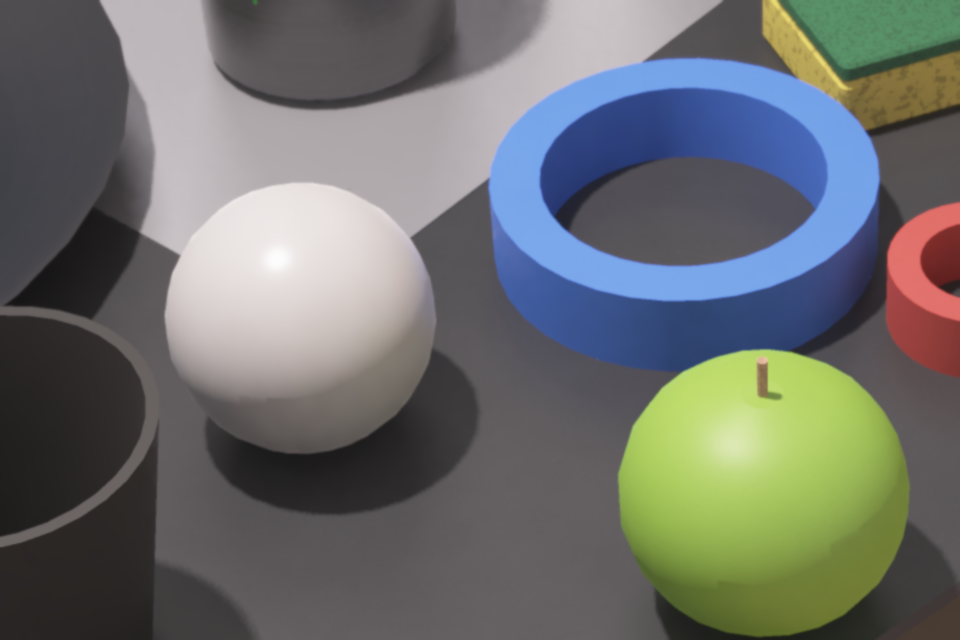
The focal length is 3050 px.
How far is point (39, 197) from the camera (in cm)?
82.4
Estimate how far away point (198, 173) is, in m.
0.855
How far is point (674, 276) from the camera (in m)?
0.772
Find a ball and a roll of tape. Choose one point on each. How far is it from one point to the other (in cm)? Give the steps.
Ball: at (300, 318), depth ≈ 72.2 cm
Roll of tape: at (684, 298), depth ≈ 76.6 cm
Gap across the image ≈ 9.4 cm
Depth gap = 76.6 − 72.2 = 4.4 cm
Straight-line distance = √(gap across the image² + depth gap²) = √(9.4² + 4.4²) = 10.4 cm
